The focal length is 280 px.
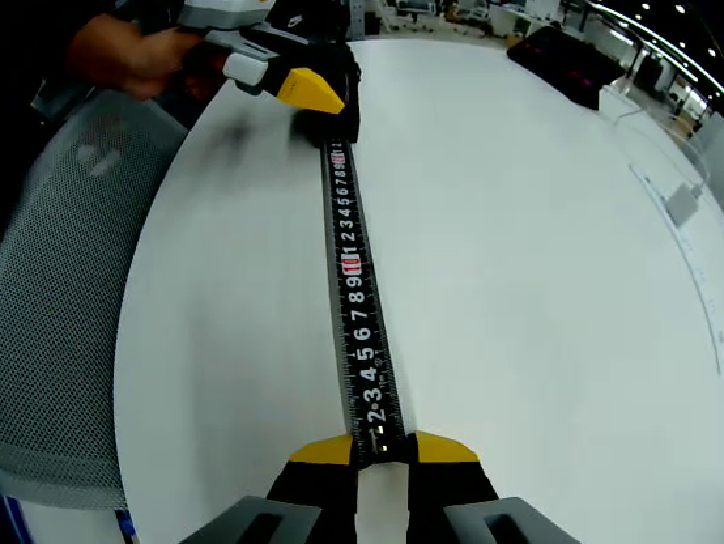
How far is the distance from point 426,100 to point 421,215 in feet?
0.546

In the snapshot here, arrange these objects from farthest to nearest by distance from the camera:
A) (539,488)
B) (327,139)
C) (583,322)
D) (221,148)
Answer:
(221,148)
(327,139)
(583,322)
(539,488)

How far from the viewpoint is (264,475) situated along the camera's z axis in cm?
11.0

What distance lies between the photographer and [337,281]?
13.6 centimetres

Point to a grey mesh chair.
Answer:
(41, 319)

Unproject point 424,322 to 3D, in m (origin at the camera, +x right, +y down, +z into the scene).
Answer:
(0.033, 0.027, 0.142)

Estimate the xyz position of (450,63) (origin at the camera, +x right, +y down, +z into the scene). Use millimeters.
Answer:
(120, -313, 308)

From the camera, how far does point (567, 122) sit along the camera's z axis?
0.785 feet

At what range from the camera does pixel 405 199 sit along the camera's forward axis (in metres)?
0.182

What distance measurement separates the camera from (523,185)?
18.5 cm

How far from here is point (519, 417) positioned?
113 mm

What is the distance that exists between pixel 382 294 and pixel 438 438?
0.271 feet

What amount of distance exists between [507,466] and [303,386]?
116 millimetres

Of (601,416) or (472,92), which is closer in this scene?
(601,416)

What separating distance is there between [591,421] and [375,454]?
131 mm

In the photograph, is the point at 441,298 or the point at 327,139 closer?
the point at 441,298

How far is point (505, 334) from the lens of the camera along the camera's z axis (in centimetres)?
13.5

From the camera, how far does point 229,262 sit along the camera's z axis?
17.2 centimetres
